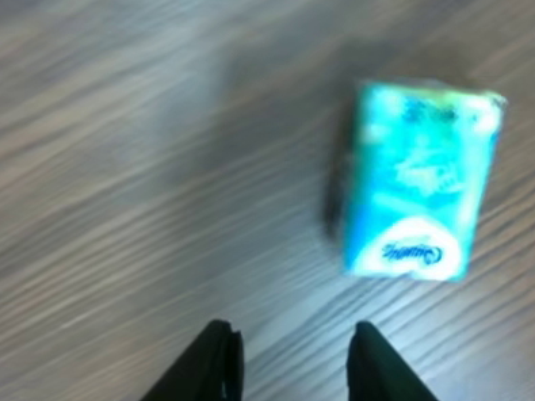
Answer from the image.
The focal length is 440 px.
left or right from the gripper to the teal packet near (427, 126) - right
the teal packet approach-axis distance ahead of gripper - 3.1 inches
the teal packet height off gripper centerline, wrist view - 0.9 inches up
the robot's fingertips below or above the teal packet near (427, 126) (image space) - below
